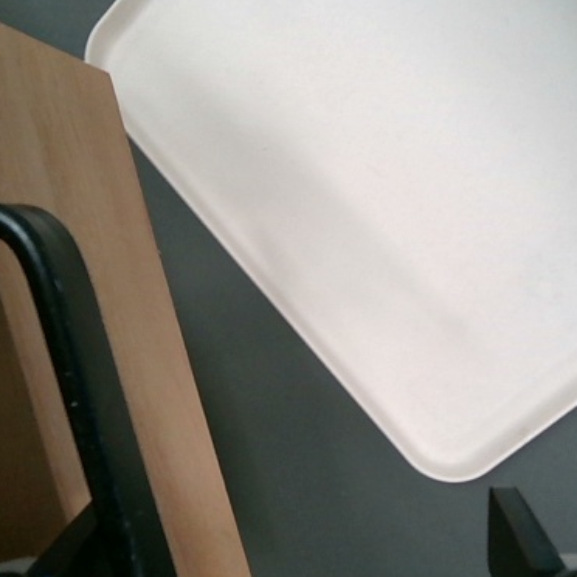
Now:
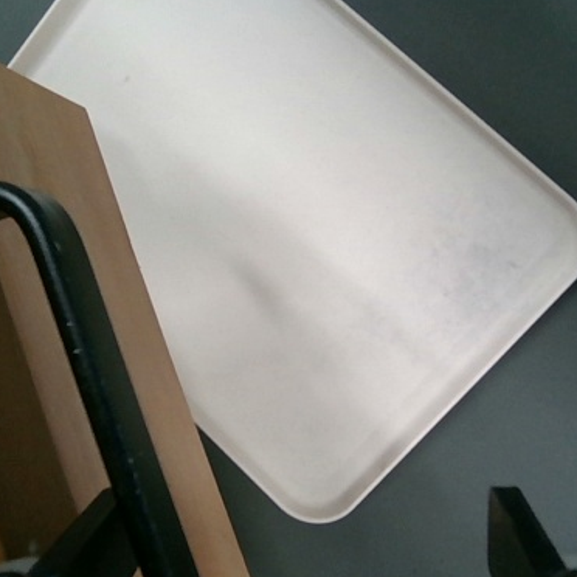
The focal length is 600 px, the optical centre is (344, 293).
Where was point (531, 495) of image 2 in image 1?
out of view
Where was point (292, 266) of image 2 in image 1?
[449, 212]
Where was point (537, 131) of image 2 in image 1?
out of view
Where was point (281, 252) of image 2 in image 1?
[438, 195]
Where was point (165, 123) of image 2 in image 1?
[321, 40]
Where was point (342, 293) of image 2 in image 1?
[501, 247]
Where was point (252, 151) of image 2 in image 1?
[418, 80]
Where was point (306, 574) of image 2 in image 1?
[424, 529]
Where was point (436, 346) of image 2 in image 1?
out of view
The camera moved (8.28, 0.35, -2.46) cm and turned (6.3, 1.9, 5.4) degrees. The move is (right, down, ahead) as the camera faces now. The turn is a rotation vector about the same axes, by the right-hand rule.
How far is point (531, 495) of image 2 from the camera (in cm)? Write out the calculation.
Same point in image 1: out of view, so can't triangulate
Depth ≈ 37.5 cm
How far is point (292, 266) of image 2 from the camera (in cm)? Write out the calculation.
Same point in image 1: (449, 212)
Lens distortion: small
Corrected for the turn = (449, 212) rotated by (-6.3, -1.9, -5.4) degrees = (423, 270)
Disparity in x = 423 − 292 = 131 px
Pixels from centre = 423 − 344 = 79 px
Depth = (focal length × move right − pixels from centre × move ahead) ÷ disparity = (600 × 8.28 − 79 × (-2.46)) ÷ 131 = (4968 − (-194.34)) ÷ 131 = 5162.34 ÷ 131 = 39.4 cm
